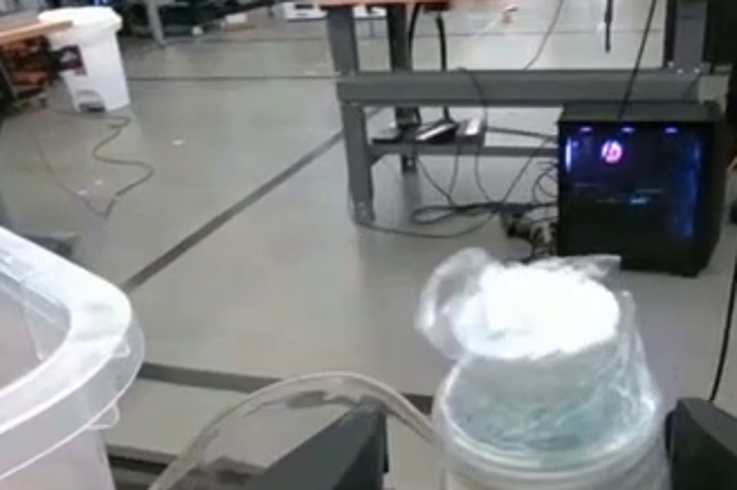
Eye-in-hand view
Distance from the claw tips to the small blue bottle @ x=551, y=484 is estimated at 1.4cm.
